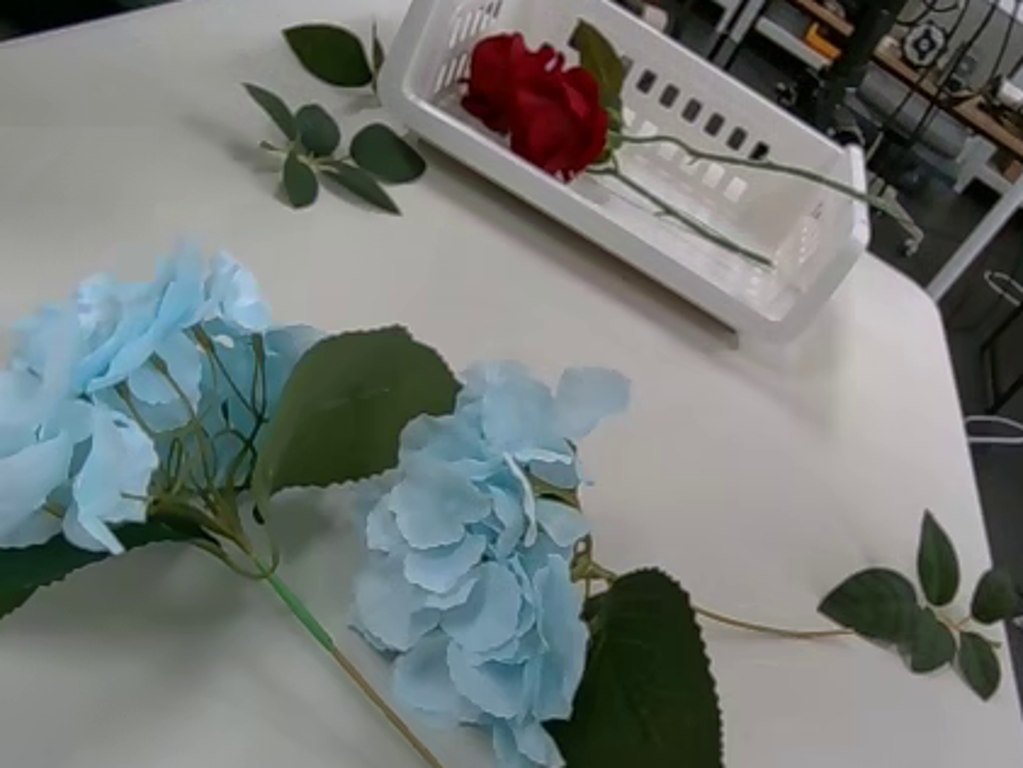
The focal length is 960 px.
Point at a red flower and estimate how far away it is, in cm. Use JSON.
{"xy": [538, 103], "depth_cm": 75.1}
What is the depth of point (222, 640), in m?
0.35
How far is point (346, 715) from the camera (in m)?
0.35
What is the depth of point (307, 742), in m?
0.34
